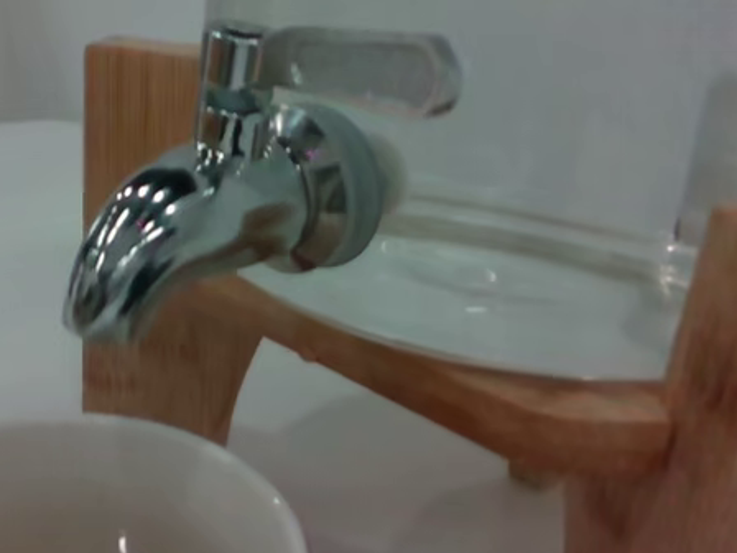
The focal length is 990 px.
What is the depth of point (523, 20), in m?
0.174
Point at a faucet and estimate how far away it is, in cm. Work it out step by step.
Location: (278, 181)
Endpoints: (188, 144), (364, 247)
Size in the image = √((364 − 188)² + (247 − 144)²) = 204 px
Real size ≈ 4.0 cm
Depth = focal length × real size / size in the image = 990 × 4.0 / 204 = 19.4 cm
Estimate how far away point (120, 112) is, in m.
0.265
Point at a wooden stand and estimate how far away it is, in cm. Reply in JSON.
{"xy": [658, 461], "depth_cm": 18.7}
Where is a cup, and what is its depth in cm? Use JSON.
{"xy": [81, 542], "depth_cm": 19.5}
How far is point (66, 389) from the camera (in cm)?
37.8
